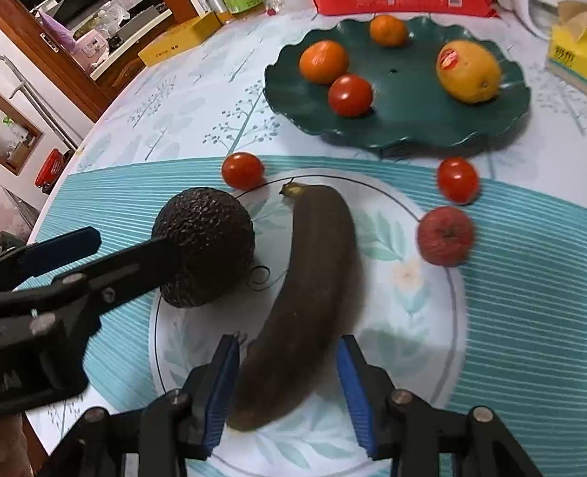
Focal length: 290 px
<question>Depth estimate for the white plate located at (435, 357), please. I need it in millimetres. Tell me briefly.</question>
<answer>The distance between the lens and the white plate located at (435, 357) is 120 millimetres.</answer>
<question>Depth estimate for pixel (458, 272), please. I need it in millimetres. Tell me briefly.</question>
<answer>The distance between the lens and pixel (458, 272) is 136 millimetres.</answer>
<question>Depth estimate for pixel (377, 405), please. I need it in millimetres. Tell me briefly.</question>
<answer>The distance between the lens and pixel (377, 405) is 69 millimetres.</answer>
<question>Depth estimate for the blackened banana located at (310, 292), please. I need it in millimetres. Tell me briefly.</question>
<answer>The distance between the lens and the blackened banana located at (310, 292) is 125 millimetres.</answer>
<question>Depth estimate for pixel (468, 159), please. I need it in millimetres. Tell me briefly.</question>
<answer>The distance between the lens and pixel (468, 159) is 165 millimetres.</answer>
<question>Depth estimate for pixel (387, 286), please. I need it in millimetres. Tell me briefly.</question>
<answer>The distance between the lens and pixel (387, 286) is 145 millimetres.</answer>
